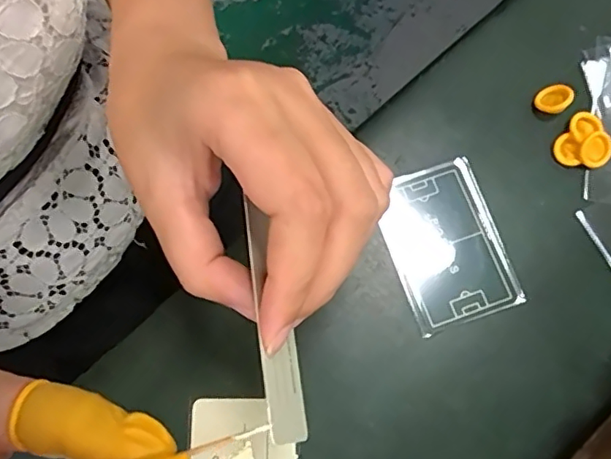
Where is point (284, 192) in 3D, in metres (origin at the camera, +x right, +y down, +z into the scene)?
(-0.006, -0.011, 0.156)

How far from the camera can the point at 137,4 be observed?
0.783 feet

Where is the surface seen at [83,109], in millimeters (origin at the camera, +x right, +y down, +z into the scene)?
(-153, -83, 374)

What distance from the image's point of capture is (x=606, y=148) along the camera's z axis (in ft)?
1.020

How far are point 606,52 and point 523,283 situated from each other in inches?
6.01

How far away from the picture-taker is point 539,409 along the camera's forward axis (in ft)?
0.934

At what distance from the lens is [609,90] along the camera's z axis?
32.5 centimetres

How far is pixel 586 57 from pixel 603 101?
0.100ft

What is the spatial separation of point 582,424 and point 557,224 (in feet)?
0.352

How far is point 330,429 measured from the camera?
28.5 cm

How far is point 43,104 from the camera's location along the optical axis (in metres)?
0.267

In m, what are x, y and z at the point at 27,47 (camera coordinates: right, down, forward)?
(-0.121, -0.079, 0.236)

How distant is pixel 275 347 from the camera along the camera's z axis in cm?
16.9

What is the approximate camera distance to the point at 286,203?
156 mm

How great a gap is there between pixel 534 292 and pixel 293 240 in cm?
19.4

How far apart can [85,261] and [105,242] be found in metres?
0.020

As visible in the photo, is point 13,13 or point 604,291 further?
point 604,291

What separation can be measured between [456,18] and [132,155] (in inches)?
46.08

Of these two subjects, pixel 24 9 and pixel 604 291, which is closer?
pixel 24 9

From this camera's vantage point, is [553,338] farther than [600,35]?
No

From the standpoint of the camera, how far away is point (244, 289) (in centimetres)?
18.4

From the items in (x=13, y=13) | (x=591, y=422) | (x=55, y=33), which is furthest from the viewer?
(x=591, y=422)

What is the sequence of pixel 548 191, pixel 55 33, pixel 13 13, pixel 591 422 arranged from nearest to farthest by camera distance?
pixel 13 13, pixel 55 33, pixel 591 422, pixel 548 191
